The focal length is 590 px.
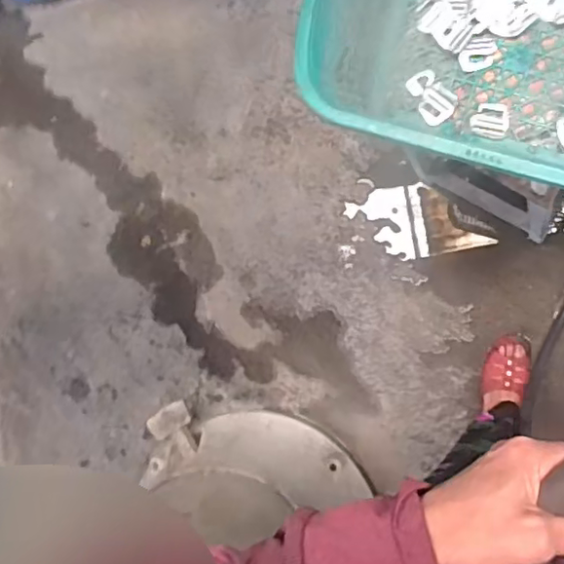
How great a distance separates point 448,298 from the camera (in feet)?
4.381

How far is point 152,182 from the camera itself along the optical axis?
162.3 cm

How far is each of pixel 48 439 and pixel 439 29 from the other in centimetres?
145.2

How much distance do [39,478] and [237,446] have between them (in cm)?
56.1

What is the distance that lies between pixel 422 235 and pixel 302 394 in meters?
0.469

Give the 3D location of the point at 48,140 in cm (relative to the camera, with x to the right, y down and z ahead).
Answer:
(-59.2, -39.1, 171.5)

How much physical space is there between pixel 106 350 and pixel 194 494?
599 mm

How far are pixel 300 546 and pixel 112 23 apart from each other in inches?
62.23

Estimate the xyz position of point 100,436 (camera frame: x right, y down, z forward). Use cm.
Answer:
(-40.9, 35.7, 165.9)

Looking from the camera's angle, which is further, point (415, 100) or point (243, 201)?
point (243, 201)

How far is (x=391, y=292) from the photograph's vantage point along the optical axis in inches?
54.77

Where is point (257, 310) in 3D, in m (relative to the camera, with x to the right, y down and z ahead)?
(-0.043, 0.057, 1.505)

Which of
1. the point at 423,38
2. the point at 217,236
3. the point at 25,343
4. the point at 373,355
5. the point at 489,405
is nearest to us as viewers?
the point at 423,38

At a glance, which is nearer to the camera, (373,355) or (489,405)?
(489,405)

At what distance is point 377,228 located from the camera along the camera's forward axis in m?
1.418

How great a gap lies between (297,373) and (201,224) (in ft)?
1.439

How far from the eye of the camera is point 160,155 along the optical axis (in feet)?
5.284

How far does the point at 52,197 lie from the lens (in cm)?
169.4

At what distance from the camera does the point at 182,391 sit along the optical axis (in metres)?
1.594

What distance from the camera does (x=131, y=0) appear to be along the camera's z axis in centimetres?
159.4

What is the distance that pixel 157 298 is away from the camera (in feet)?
5.246

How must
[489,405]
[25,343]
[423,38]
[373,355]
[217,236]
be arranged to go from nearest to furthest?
[423,38]
[489,405]
[373,355]
[217,236]
[25,343]

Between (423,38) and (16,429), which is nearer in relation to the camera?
(423,38)
